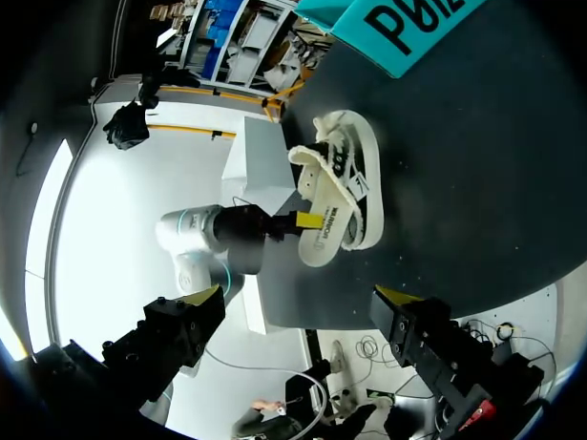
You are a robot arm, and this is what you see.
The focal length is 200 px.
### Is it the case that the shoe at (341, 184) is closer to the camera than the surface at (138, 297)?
Yes

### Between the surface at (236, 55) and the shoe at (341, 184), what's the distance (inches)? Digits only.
86.1

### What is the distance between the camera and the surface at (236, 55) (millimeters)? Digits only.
1518

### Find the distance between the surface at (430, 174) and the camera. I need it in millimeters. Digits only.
226

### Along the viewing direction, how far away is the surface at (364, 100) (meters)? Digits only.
0.331

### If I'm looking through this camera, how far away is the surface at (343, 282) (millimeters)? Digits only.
377

